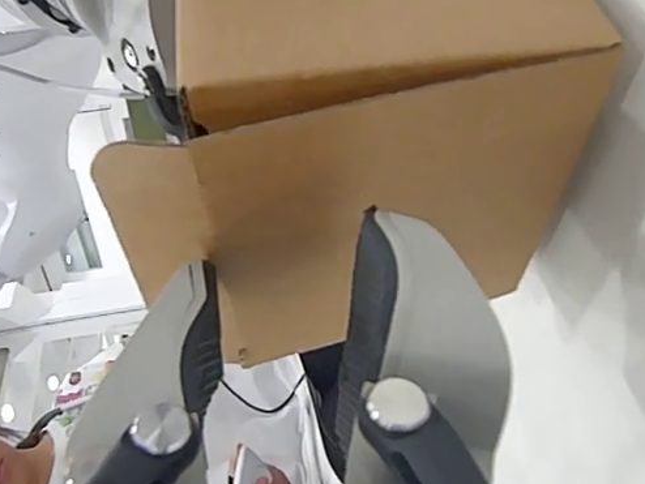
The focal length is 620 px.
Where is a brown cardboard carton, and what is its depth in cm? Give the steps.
Position in the image: (388, 39)
Edge pixels: (96, 161), (606, 18)
Size in the image = √((606 − 96)² + (161 − 18)²) = 530 px
Physical size ≈ 10.1 cm
Distance = focal length × physical size / size in the image = 620 × 10.1 / 530 = 11.8 cm
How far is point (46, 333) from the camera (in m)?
6.197
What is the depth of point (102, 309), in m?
6.307
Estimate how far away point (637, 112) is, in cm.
12.3
